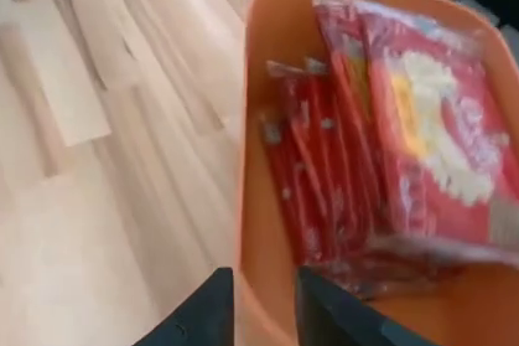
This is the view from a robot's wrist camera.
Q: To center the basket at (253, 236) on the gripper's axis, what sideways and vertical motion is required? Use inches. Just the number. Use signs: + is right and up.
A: (0.3, -2.7)
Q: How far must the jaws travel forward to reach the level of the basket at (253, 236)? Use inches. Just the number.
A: 7.5
